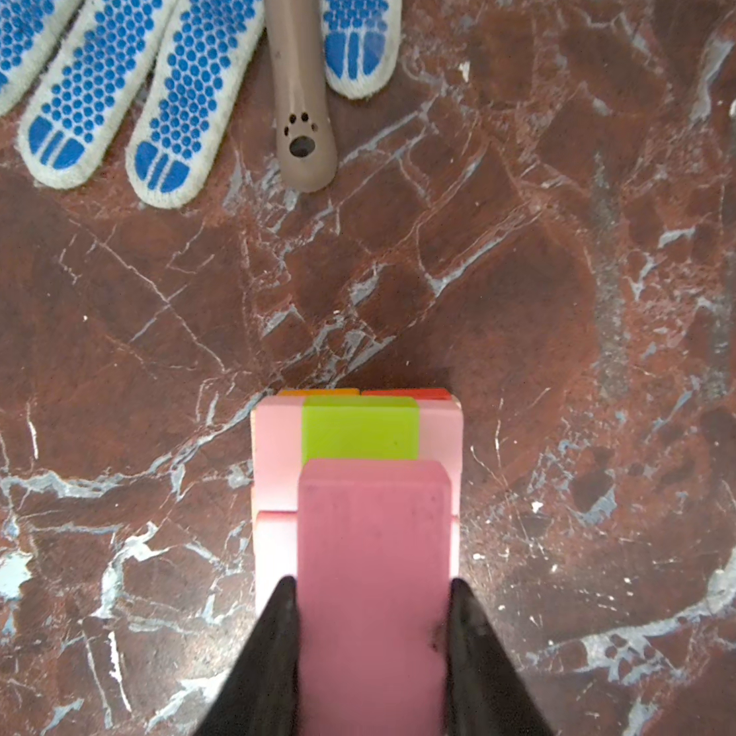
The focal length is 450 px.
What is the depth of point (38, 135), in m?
0.16
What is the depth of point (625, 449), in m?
0.18
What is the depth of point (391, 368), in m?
0.17
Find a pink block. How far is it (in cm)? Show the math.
Location: (371, 506)
Endpoints: (297, 598), (448, 598)
Size in the image = 448 - 297 = 151 px
Real size ~ 2.8 cm
Distance from the camera = focal length * real size / size in the image = 450 * 2.8 / 151 = 8.3 cm
